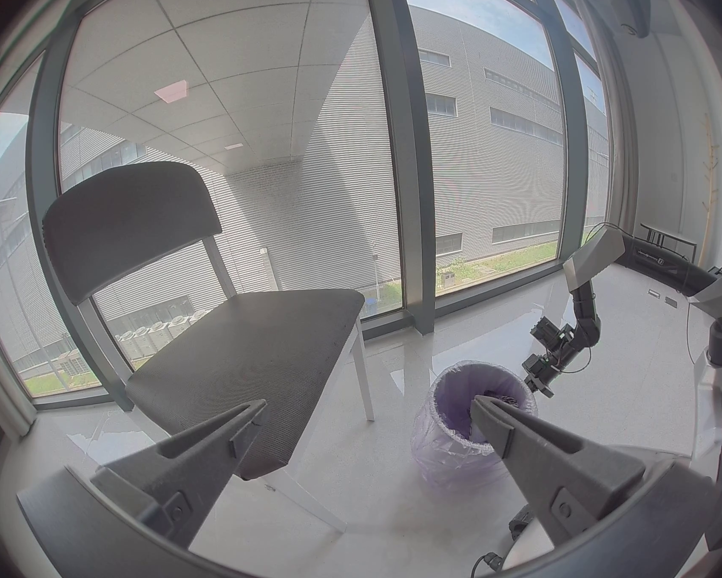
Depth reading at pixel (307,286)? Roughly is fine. 35 inches
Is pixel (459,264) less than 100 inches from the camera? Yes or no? yes
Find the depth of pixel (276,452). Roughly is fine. 7 inches
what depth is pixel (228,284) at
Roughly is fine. 22 inches
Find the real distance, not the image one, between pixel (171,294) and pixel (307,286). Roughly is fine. 22 inches
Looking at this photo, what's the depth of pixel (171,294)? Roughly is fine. 28 inches
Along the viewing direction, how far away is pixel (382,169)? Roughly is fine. 31 inches
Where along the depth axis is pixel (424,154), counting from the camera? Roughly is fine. 26 inches
